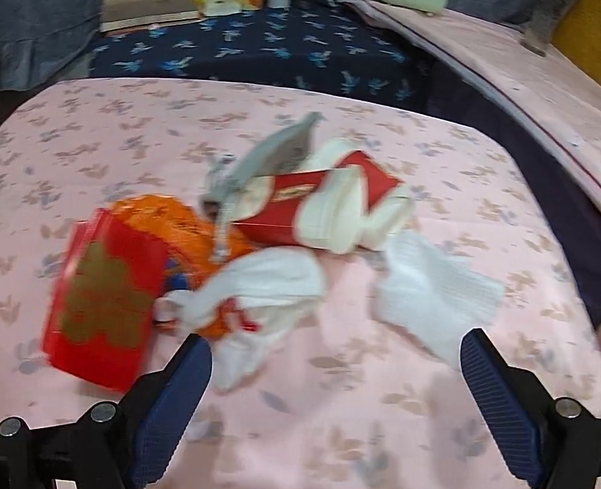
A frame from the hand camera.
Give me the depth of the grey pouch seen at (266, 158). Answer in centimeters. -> 24.0 centimeters
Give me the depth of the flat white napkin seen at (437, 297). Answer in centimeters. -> 24.7 centimeters
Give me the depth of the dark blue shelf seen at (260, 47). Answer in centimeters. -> 60.2 centimeters
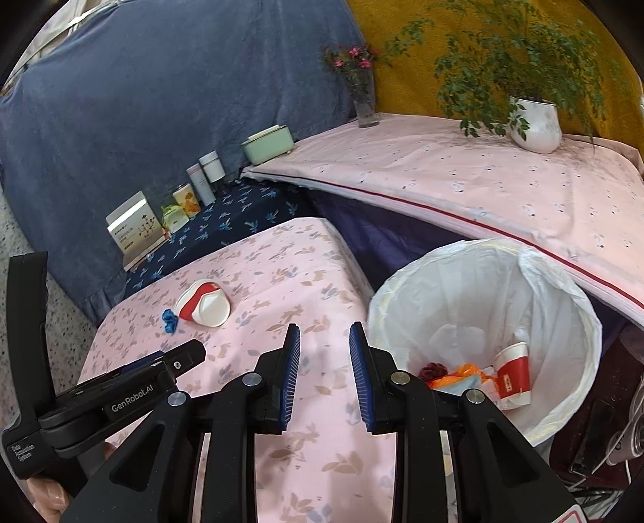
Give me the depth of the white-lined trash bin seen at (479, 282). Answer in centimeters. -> 29.8 centimeters
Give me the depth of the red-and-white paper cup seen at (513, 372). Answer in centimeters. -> 24.4 centimeters
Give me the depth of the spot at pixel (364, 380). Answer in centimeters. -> 8.2 centimeters
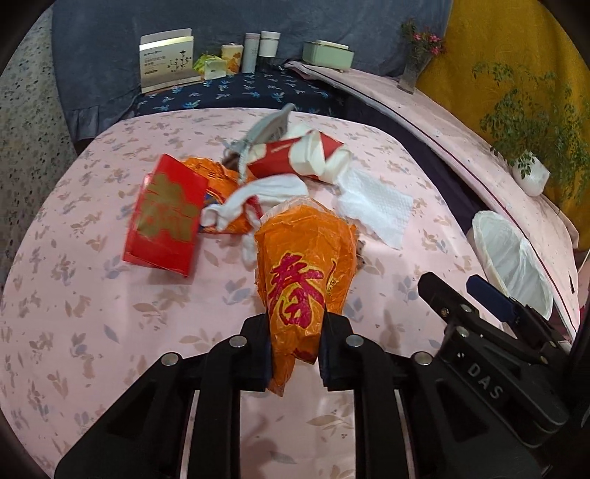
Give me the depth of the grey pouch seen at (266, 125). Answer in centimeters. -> 22.2 centimeters
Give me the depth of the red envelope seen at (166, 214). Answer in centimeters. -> 15.3 centimeters
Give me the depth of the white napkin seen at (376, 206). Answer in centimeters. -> 25.4 centimeters
